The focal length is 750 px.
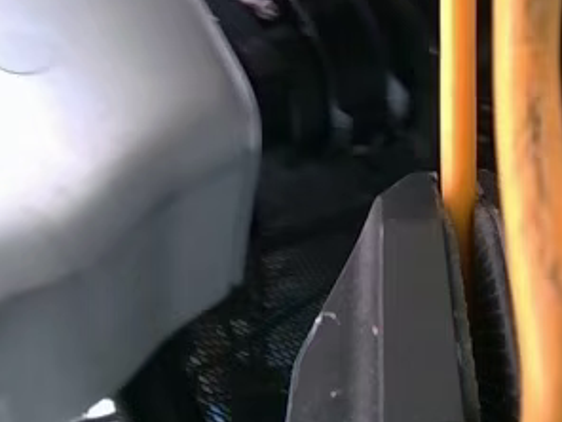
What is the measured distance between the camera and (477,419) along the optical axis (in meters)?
0.062

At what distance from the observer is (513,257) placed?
6.0 centimetres

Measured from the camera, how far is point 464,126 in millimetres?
81

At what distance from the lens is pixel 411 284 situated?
0.232ft

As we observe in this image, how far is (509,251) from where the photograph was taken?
6.0 cm

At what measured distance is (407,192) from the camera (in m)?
0.082

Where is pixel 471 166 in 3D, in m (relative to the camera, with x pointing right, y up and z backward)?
(0.021, 0.005, -0.081)

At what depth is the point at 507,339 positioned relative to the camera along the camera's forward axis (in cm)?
6.8

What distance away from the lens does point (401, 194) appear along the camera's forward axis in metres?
0.082

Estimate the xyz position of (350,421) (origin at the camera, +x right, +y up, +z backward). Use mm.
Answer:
(6, -17, -63)

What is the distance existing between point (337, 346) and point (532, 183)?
0.024 meters

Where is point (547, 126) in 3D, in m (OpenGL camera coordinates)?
(0.021, 0.007, -0.057)

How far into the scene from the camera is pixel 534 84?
0.057 metres
